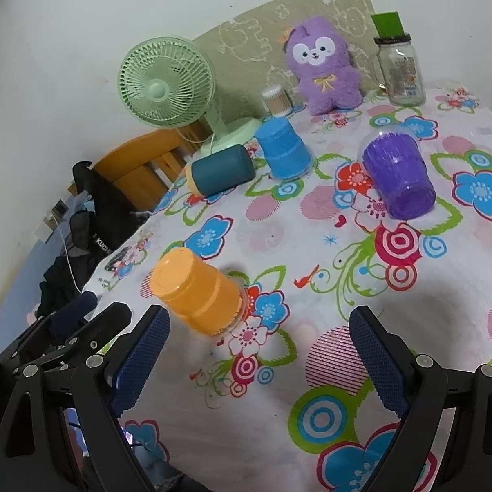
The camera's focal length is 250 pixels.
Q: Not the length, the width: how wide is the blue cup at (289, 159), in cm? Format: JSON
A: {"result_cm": 6.0}
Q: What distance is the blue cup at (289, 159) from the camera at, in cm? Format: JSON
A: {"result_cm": 33.8}
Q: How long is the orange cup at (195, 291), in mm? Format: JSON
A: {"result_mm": 94}
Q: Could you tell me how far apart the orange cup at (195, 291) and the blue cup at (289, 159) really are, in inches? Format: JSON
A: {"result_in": 8.9}
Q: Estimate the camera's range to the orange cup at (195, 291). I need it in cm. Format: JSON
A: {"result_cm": 20.8}
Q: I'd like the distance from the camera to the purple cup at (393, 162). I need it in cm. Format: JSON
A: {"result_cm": 21.1}
